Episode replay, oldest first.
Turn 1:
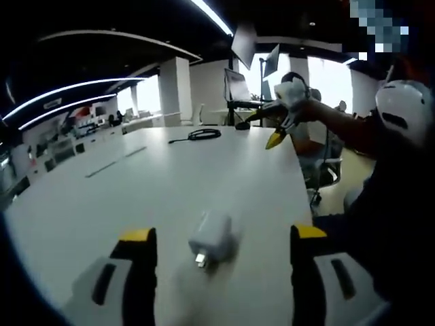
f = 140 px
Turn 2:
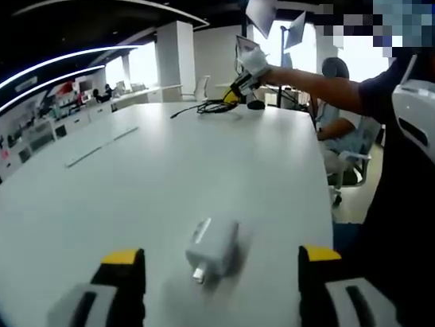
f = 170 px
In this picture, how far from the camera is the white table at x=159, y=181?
Approx. 26.3 centimeters.
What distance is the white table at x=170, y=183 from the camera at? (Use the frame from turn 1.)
Approx. 28.1 centimeters.
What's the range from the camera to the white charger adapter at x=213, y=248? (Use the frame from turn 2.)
Approx. 11.8 centimeters.
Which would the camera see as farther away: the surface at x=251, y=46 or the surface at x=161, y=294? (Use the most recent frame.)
The surface at x=251, y=46.
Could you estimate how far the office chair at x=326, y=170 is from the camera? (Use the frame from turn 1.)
Approx. 86.7 centimeters.
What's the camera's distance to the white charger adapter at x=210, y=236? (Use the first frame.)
Approx. 12.2 centimeters.
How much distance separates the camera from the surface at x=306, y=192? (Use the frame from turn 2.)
Approx. 22.1 centimeters.
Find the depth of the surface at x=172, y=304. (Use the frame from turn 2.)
Approx. 10.2 centimeters.
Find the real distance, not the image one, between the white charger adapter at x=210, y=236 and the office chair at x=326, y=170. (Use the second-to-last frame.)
Approx. 109.6 centimeters.
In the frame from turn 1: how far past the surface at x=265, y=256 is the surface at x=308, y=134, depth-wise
Approx. 69.6 centimeters.
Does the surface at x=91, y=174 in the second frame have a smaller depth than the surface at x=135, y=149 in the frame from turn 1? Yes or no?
Yes.
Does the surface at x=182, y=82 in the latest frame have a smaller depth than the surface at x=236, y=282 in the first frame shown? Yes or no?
No.
